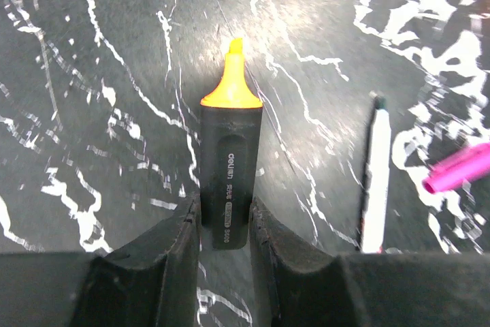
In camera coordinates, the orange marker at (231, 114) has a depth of 11.9 cm.
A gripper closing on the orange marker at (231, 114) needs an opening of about 2.4 cm.
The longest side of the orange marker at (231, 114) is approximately 9.6 cm.
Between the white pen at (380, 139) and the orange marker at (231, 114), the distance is 8.7 cm.
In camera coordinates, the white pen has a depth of 15.6 cm.
